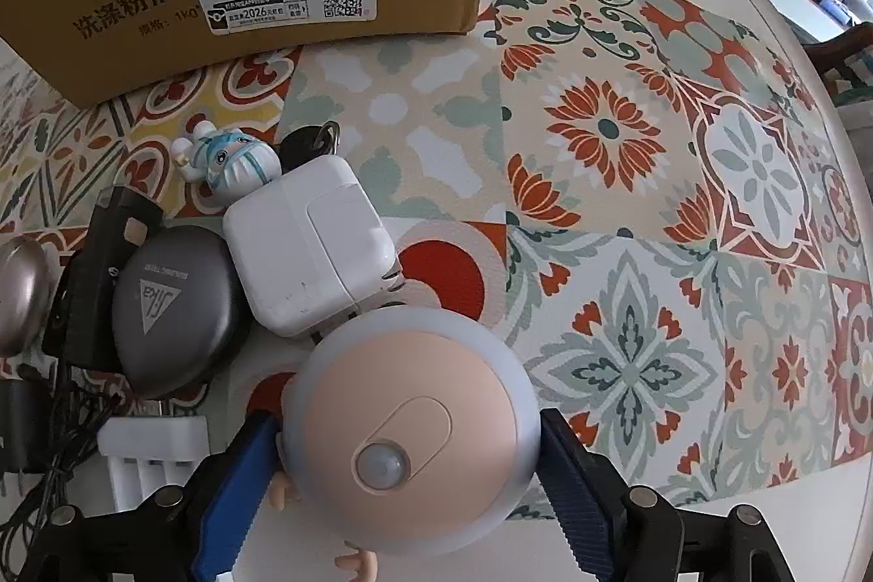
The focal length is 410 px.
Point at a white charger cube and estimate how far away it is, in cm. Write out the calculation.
Location: (312, 247)
Edge pixels: (243, 286), (374, 211)
Size in the image = √((374 - 243)² + (286 - 211)²) = 151 px
Actual size ≈ 4.2 cm
Depth = focal length × actual size / size in the image = 410 × 4.2 / 151 = 11.4 cm
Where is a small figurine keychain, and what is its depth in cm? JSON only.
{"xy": [235, 165], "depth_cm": 11.8}
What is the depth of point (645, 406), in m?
0.12
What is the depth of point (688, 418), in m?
0.12
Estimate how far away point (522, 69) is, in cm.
14.9
